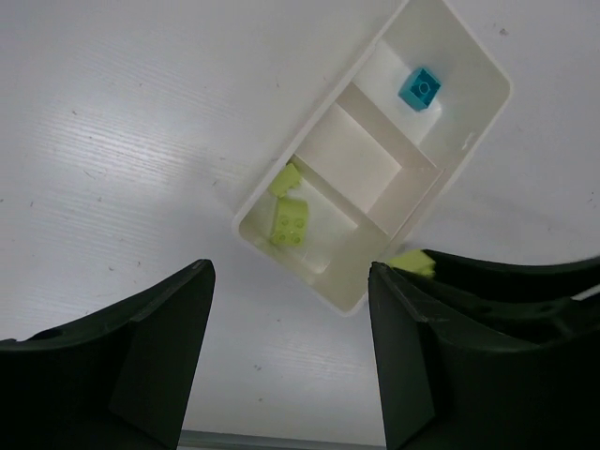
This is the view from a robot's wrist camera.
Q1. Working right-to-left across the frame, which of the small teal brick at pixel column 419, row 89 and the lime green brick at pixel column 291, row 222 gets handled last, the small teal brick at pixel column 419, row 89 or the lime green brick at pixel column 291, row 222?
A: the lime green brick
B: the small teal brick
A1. A

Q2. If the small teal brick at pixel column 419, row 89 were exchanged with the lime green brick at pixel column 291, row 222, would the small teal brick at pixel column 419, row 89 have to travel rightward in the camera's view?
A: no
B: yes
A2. A

